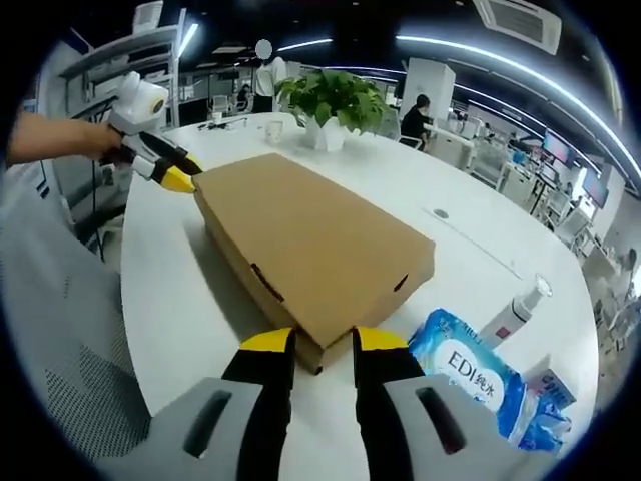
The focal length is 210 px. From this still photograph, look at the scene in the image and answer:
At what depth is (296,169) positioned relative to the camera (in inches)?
11.17

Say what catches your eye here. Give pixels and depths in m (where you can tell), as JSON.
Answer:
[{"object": "blue tissue pack", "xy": [466, 381], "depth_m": 0.127}, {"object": "white bottle", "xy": [516, 306]}]

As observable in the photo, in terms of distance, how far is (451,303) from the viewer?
242 mm

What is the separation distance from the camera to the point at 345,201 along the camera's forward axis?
223 mm

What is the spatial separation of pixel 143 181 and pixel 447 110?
6.067m

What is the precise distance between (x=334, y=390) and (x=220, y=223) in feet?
0.613

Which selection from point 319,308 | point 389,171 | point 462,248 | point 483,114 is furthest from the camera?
point 483,114

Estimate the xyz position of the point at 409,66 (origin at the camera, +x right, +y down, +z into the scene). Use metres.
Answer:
(2.231, -4.334, 3.710)

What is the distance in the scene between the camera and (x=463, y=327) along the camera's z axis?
17.5 centimetres

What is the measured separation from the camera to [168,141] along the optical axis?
23.7 centimetres

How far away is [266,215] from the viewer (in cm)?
19.5

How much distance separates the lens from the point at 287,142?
747mm

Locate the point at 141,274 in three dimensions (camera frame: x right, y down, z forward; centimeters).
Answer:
(-26.0, 5.4, 22.0)

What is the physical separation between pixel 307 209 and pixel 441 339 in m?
0.188

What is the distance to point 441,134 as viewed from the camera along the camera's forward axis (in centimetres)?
244.7

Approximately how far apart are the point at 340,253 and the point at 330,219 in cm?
4.4

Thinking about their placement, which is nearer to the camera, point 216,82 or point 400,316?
point 400,316

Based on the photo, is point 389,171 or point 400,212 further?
point 389,171
